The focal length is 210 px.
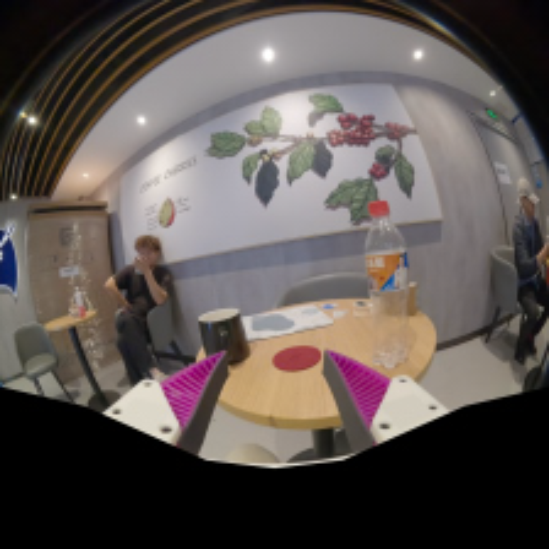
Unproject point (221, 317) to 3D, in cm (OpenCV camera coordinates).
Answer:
(-10.2, 8.4, 40.1)

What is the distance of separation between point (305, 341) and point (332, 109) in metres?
1.575

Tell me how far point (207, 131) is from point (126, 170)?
1223 mm

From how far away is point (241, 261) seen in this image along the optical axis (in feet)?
5.366

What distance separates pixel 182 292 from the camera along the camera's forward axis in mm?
1878

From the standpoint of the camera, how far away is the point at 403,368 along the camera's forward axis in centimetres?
26.2

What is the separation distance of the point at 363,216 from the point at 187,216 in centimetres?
136.6

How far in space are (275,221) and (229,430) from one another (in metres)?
1.434

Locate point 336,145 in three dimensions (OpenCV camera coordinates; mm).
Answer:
(426, -873, 1232)

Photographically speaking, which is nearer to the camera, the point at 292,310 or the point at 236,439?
the point at 292,310

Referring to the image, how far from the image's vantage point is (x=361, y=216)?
4.230 ft

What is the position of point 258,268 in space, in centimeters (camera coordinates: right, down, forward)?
(-12.0, -4.0, 160.8)

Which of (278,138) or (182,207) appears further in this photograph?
(182,207)

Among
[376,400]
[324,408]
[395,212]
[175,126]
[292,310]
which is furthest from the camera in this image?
[175,126]

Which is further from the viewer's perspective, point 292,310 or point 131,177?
point 131,177

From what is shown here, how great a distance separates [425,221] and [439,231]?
0.162 metres

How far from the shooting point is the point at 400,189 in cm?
117.6

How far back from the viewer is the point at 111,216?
202.6cm

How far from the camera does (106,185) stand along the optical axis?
199.1 cm

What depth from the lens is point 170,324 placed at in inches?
70.19

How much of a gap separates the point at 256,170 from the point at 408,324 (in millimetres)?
1398

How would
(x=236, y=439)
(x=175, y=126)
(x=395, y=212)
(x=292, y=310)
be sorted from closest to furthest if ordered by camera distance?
(x=292, y=310) → (x=236, y=439) → (x=395, y=212) → (x=175, y=126)

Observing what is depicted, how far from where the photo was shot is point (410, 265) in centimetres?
127.7
